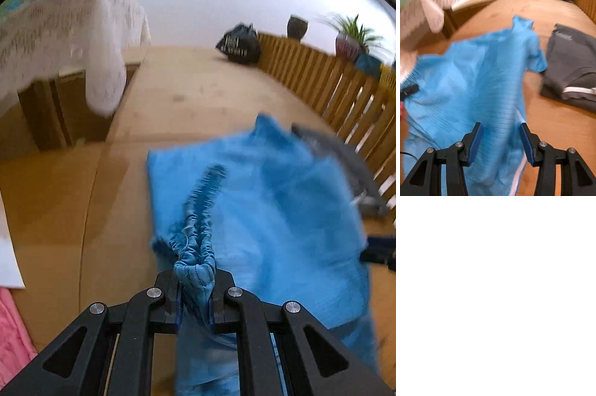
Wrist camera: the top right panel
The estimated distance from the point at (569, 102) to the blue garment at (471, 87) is 7.9 inches.
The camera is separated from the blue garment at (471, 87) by 7.5 inches.
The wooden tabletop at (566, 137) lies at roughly 6.0 inches from the camera.
